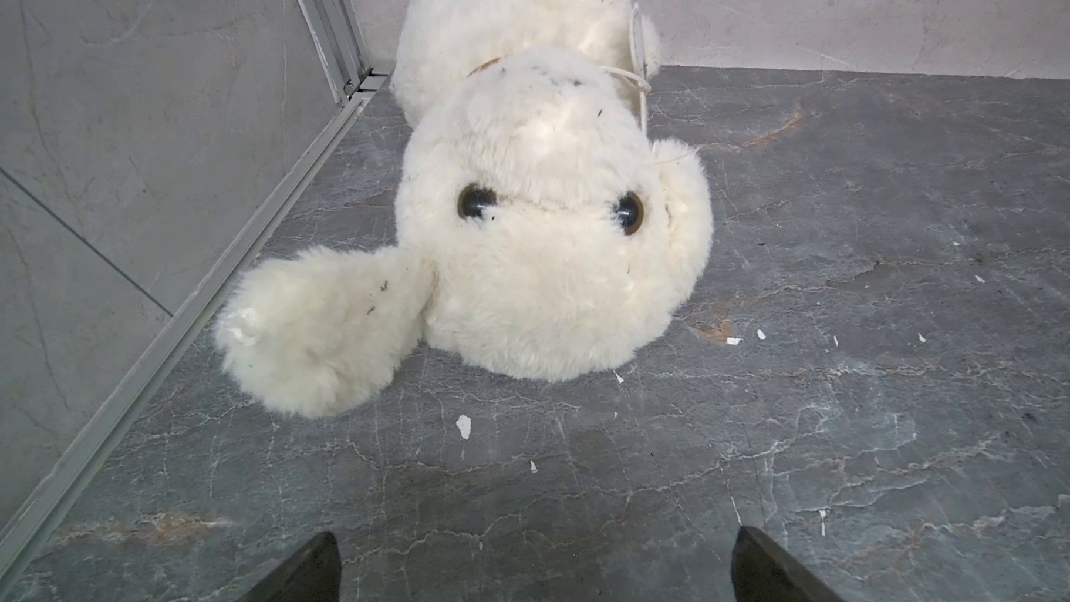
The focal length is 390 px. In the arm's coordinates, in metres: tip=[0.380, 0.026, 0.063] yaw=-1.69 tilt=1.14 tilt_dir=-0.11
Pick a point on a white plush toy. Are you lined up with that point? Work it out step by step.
White plush toy: pixel (543, 262)
Where the gripper would land if lowered vertically: (541, 597)
Gap right in the image ≈ 0.003 m
Gap up in the image ≈ 0.081 m
Image right, in the arm's axes = (cos(yaw), sin(yaw)) = (cos(-1.69), sin(-1.69)) = (-0.119, -0.993)
Image up, in the arm's axes = (-sin(yaw), cos(yaw)) = (0.993, -0.119)
Move = gap right × image right + gap up × image up = 0.003 × (-0.119, -0.993) + 0.081 × (0.993, -0.119) = (0.080, -0.013) m
Target = tip + move = (0.380, 0.026) + (0.080, -0.013) = (0.460, 0.013) m
Length of the move = √(0.080² + (-0.013)²) = 0.081 m
Lined up (within 0.02 m)? 0.081 ≥ 0.02, so no
